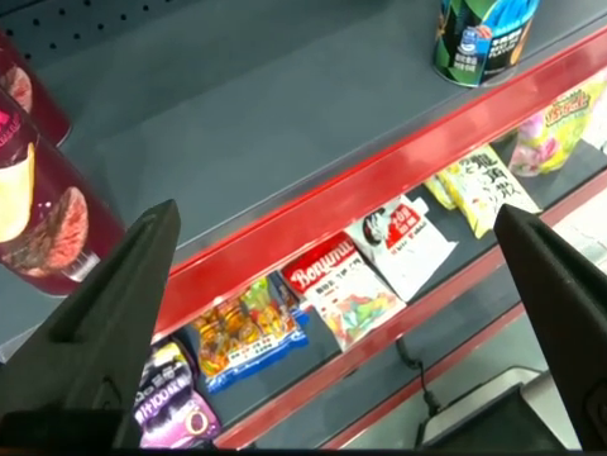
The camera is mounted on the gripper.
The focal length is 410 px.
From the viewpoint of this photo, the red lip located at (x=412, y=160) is 12.2 inches away.
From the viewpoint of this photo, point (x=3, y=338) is 9.6 inches away.
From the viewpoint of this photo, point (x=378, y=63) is 13.8 inches away.
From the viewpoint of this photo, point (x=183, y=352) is 24.3 inches away.
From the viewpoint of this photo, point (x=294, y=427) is 36.4 inches away.
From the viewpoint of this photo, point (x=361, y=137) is 11.9 inches away.
